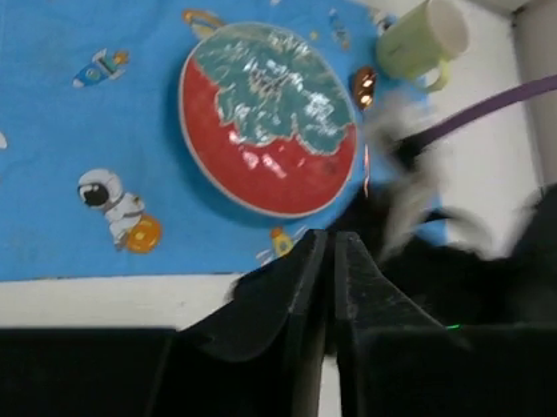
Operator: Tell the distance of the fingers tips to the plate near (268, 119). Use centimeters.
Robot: 42.7 cm
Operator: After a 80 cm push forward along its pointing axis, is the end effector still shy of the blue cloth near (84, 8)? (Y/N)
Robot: N
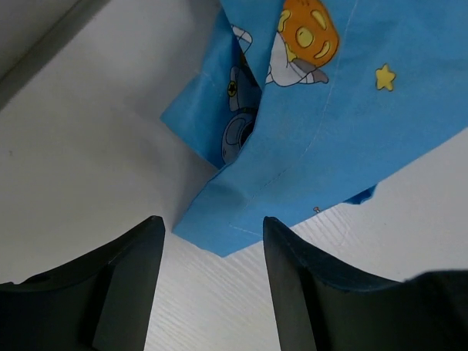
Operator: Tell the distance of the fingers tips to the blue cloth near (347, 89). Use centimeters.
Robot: 8.7 cm
